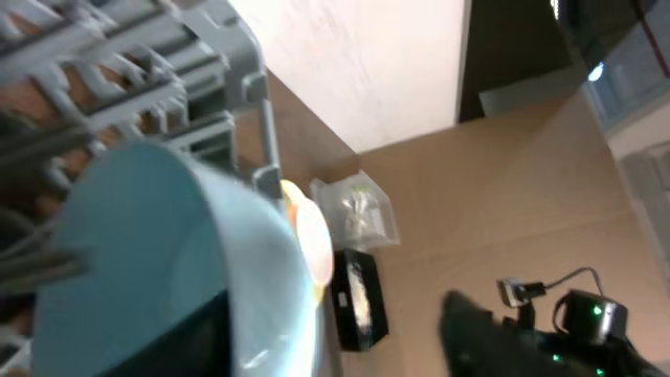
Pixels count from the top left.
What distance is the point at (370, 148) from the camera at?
~1.227 meters
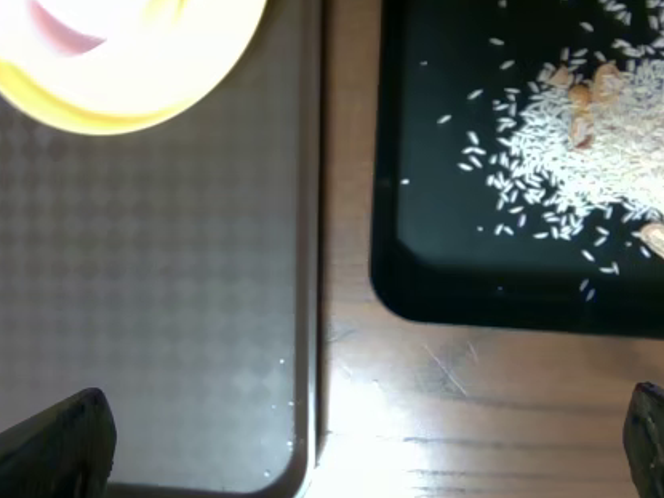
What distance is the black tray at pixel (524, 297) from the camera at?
~0.271 meters
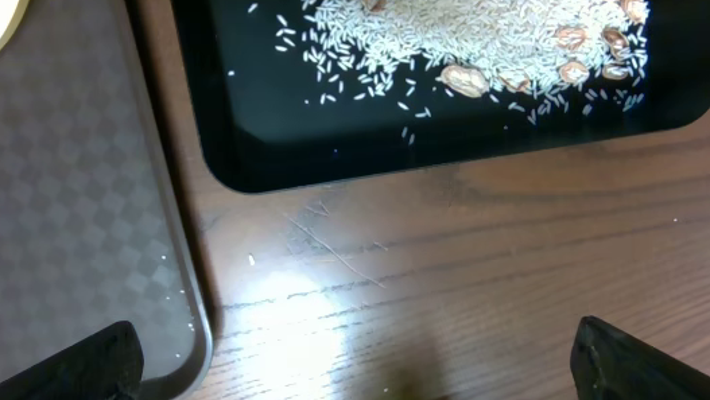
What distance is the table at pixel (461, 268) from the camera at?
~0.285 meters
